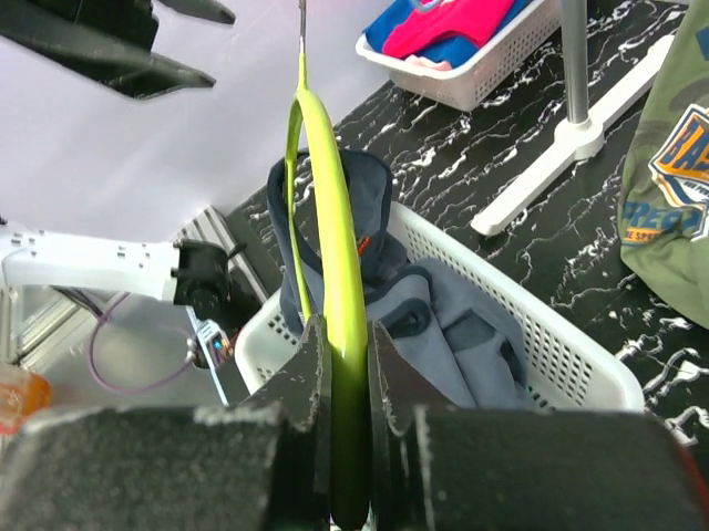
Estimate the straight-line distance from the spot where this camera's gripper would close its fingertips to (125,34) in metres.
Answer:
0.279

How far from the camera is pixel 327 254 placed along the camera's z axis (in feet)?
0.423

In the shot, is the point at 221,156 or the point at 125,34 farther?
the point at 221,156

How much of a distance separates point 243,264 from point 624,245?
551 mm

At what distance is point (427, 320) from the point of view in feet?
1.304

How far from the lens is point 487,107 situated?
0.683m

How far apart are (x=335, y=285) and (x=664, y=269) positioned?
41.4 centimetres

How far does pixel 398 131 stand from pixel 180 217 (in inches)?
18.06

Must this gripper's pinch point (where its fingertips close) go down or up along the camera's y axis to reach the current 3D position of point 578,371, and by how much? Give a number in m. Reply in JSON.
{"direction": "down", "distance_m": 0.065}

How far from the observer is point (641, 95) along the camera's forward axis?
570 millimetres

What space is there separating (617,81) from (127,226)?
2.824 feet

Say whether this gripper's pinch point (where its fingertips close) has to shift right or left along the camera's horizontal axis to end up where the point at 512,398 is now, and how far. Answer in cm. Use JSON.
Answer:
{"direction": "right", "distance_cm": 12.5}

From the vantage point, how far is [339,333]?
0.375ft

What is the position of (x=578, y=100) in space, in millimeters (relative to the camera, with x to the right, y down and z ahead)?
(260, -202, 508)

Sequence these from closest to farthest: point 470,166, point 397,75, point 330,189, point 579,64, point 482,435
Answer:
point 482,435
point 330,189
point 579,64
point 470,166
point 397,75

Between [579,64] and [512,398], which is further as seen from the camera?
[579,64]

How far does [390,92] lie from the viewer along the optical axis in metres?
0.818

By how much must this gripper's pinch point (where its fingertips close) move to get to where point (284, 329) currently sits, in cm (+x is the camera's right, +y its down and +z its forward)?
(-9.0, 5.3, 38.4)

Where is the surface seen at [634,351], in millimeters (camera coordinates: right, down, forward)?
(268, 79, 417)

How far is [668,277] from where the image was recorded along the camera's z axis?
406 millimetres

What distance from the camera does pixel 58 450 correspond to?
3.2cm

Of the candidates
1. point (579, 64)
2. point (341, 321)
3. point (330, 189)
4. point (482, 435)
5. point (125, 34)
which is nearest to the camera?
point (482, 435)

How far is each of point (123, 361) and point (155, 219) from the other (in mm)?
273

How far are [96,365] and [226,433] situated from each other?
88.0 centimetres

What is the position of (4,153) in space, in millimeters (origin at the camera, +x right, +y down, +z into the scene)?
(-544, -180, 660)

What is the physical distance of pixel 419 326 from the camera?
15.81 inches

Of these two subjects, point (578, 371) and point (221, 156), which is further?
point (221, 156)
